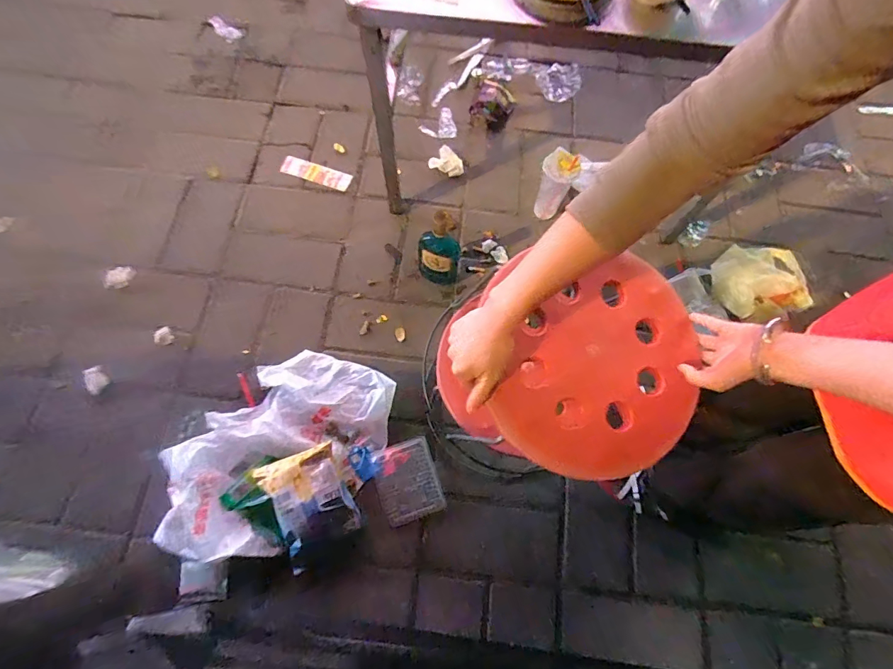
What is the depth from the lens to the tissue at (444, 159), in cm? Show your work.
Edge pixels: (438, 149), (464, 173)
Actual size parallel to the image plane ≈ 8.4 cm
Apparent size = √((464 − 438)² + (173 − 149)²) = 35 px
Focal length ≈ 430 px
Depth = focal length × actual size ÷ apparent size = 430 × 8.4 ÷ 35 = 103.2 cm
